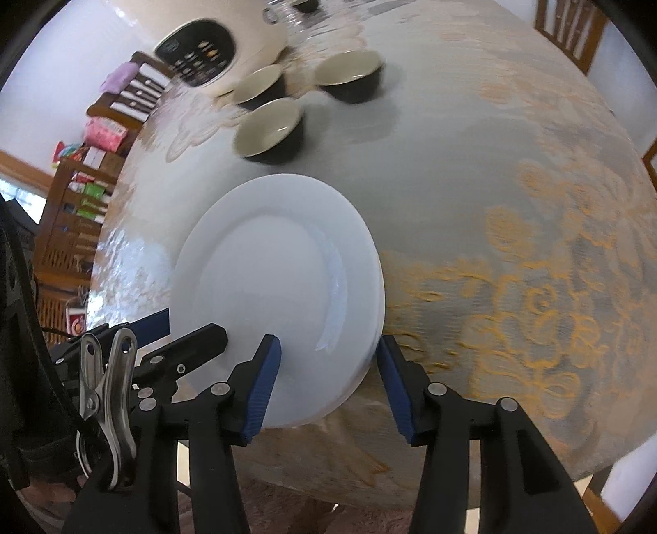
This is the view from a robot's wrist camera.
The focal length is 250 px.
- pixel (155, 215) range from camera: 250 millimeters
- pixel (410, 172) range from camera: 144 millimeters
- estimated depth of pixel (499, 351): 105 millimeters
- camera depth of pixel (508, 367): 101 millimeters
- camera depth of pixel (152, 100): 676 millimeters
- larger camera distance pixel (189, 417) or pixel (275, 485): pixel (275, 485)
